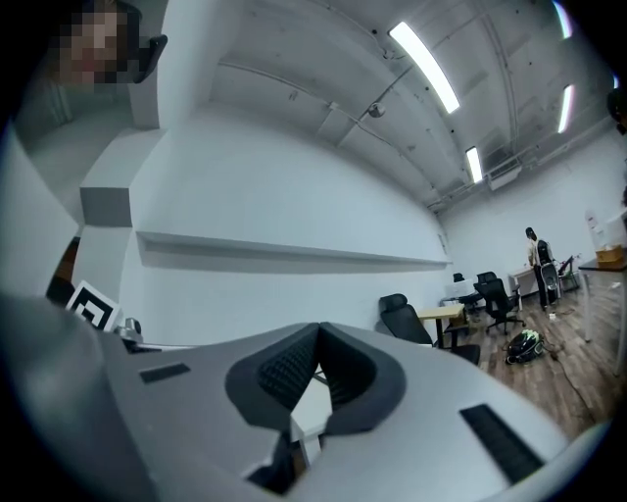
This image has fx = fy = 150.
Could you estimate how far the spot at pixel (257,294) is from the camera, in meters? Roughly 0.883 meters
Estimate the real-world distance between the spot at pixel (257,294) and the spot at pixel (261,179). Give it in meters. Roughly 0.824 meters
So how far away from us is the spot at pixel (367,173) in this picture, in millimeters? Roughly 2021 millimeters
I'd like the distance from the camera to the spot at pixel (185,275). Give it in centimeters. Roughly 69.1 centimeters
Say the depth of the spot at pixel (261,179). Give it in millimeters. Roughly 1012 millimeters
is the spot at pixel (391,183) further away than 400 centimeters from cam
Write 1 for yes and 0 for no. 0
